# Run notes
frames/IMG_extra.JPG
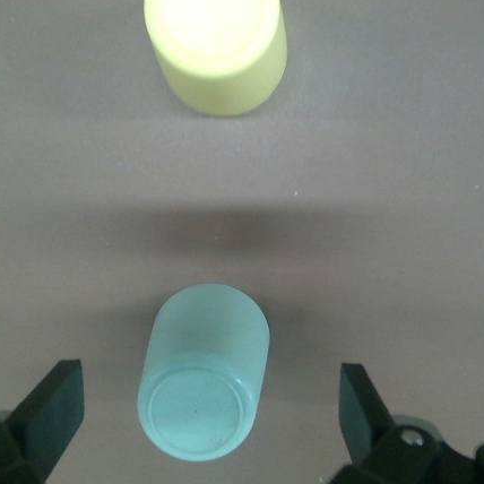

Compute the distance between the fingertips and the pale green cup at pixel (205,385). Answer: 42 mm
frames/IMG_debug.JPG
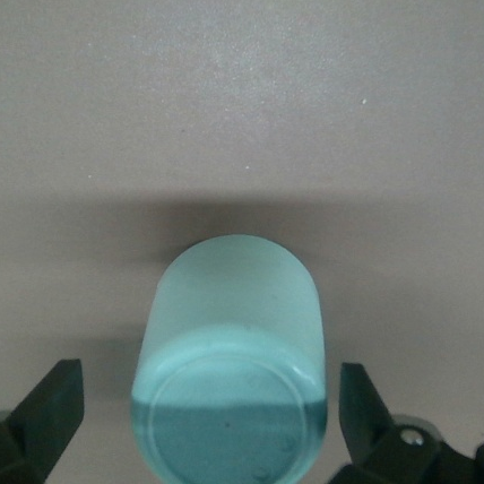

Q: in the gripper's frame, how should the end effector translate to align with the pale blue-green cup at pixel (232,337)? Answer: 7 mm to the right, 32 mm up
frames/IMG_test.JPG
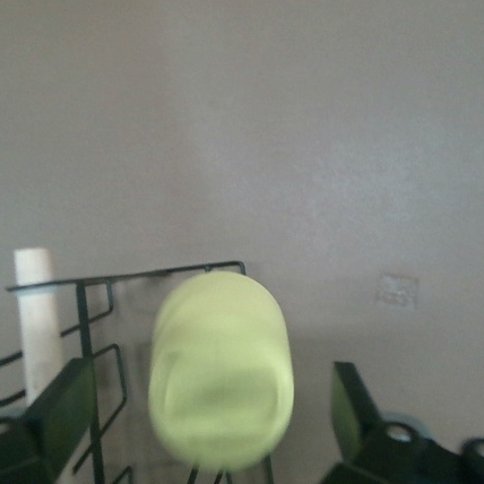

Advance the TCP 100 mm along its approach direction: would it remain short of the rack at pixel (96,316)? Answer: yes
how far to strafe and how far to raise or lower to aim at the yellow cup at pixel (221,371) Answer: 2 mm to the right, 0 mm up
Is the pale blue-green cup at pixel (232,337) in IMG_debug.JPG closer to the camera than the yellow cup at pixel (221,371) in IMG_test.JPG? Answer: yes
